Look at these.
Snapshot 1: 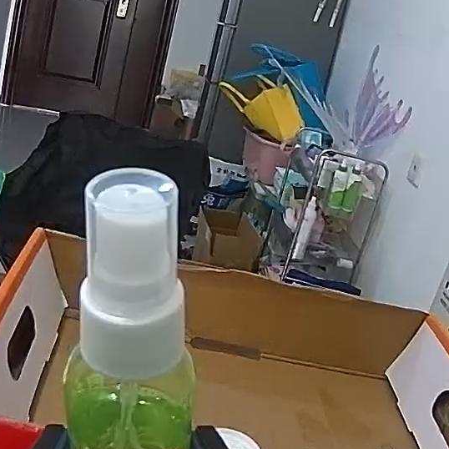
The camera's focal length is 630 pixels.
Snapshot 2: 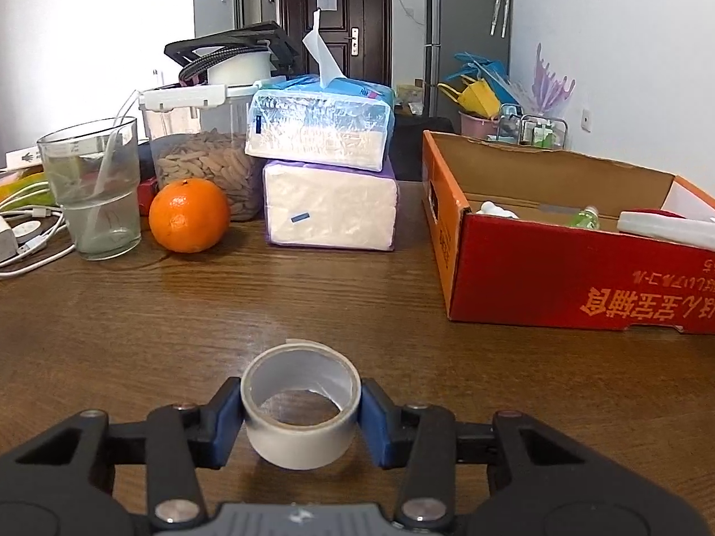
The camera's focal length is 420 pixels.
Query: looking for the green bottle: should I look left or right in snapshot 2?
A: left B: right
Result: B
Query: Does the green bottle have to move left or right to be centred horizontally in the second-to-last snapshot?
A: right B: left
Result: A
